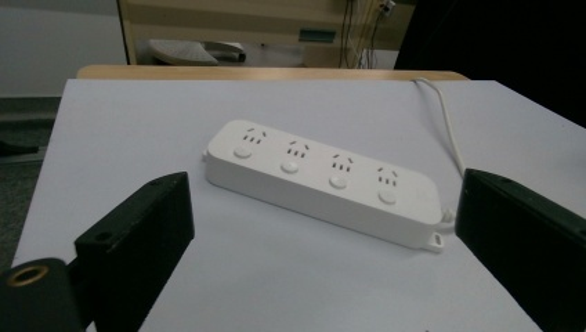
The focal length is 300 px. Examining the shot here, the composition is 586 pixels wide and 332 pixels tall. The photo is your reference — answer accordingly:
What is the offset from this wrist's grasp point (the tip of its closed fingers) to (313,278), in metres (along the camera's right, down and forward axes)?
(0.004, 0.071, 0.096)

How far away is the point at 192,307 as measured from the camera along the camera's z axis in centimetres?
18.0

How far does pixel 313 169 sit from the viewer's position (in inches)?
10.10

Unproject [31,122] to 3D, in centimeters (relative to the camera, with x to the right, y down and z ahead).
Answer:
(-110.6, -18.5, 125.5)

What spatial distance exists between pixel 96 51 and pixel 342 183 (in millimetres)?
1380

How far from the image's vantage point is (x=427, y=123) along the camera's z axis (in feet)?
1.44

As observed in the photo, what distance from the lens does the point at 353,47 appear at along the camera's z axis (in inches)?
68.22

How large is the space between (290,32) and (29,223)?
1.54 metres

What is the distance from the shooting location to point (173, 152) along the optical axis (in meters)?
0.29

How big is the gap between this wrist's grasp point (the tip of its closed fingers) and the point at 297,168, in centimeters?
13.9

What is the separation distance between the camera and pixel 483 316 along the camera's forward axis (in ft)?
0.69

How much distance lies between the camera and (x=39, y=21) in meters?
1.09

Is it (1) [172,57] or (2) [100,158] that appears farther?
(1) [172,57]

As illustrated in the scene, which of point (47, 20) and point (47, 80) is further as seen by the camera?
point (47, 80)

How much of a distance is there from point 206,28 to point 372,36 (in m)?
0.92

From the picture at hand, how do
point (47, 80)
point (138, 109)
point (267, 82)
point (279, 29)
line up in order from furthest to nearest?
point (279, 29) → point (47, 80) → point (267, 82) → point (138, 109)

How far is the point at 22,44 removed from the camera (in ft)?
3.63

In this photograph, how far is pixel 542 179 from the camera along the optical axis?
37.5 centimetres

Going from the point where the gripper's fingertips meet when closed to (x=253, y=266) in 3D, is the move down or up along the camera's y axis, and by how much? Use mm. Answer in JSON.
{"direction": "down", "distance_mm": 62}

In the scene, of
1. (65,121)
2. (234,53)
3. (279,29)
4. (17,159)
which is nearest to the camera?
(65,121)

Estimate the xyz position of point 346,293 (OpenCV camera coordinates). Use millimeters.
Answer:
(36, 88, 205)

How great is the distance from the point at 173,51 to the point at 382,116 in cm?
171.1

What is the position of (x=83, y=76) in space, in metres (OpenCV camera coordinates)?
(-0.281, -0.120, 0.399)

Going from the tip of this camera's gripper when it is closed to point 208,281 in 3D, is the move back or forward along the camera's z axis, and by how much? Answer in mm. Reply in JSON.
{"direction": "forward", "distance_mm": 81}

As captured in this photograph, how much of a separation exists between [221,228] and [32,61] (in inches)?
55.07

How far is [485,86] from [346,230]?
57.9 cm

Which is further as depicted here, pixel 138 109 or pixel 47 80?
pixel 47 80
